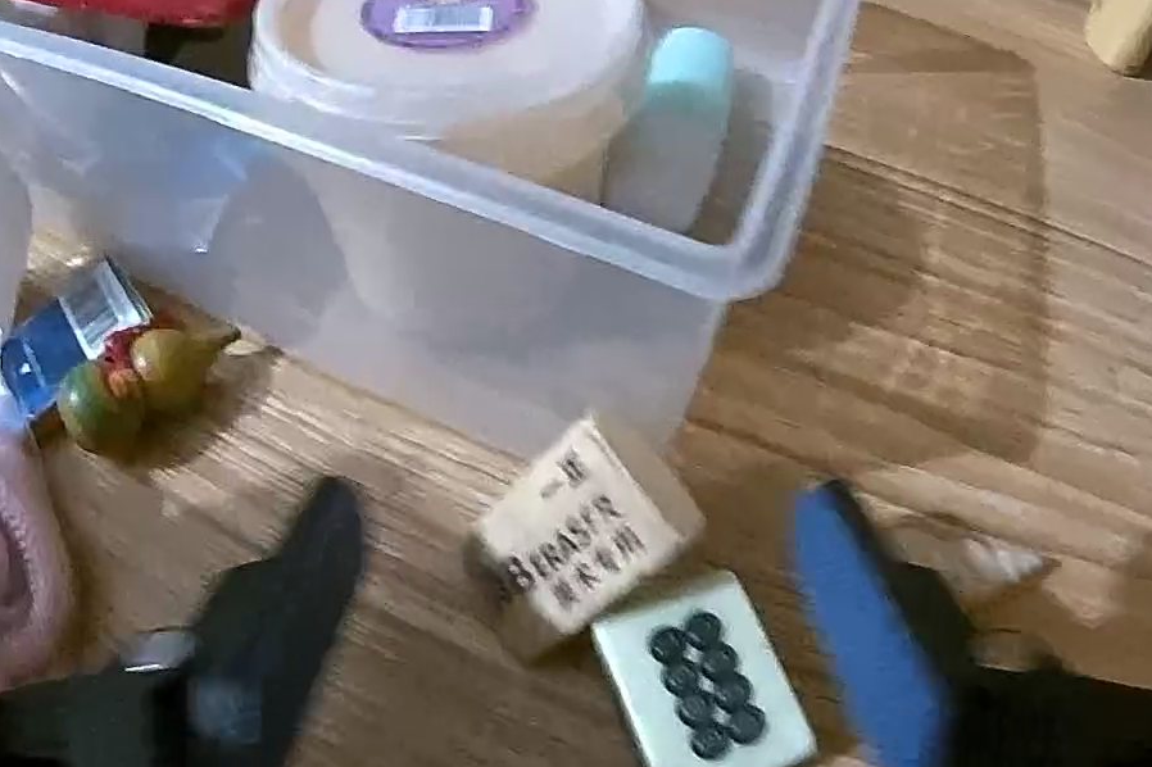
Please say whether the small box at x=601, y=511 is narrow enough for gripper fingers that open to 5cm. Return a boolean. Answer: true
In the wrist camera image, which vertical direction is the purple label from the small box at x=601, y=511? Reply with down or up. Answer: up
